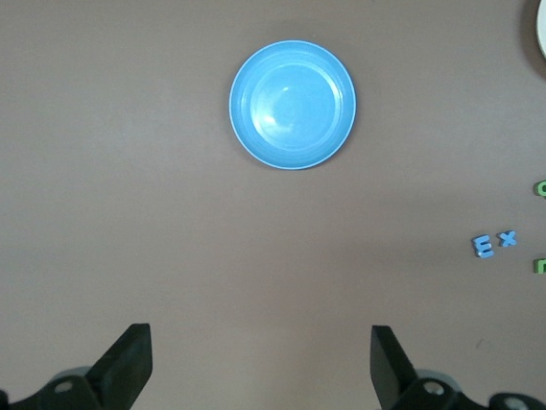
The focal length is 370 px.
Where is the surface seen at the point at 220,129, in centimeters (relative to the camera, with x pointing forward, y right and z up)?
(61.9, -8.7, 12.5)

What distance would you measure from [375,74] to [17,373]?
82.6 centimetres

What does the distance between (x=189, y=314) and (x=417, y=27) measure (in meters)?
0.611

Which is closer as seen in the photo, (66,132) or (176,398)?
(66,132)

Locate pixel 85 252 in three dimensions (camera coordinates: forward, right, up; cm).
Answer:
(65.7, -32.7, -8.2)

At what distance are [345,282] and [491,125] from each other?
13.89 inches

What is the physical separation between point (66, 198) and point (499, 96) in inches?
29.22

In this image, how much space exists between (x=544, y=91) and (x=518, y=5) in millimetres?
141

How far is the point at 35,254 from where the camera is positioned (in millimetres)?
663

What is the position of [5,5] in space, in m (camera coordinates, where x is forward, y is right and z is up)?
(0.618, -0.436, 0.326)

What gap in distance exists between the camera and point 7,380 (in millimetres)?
694

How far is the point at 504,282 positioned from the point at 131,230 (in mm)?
645

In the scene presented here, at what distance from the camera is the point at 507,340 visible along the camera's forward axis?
0.629 meters

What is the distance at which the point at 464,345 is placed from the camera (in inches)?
24.96

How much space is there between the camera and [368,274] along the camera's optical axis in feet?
2.069

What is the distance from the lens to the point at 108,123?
62.9 cm

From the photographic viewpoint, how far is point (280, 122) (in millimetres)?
605

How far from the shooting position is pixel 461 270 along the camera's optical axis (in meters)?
0.622

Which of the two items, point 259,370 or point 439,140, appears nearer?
point 439,140

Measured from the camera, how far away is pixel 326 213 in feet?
2.045

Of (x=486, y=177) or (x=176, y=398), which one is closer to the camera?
(x=486, y=177)
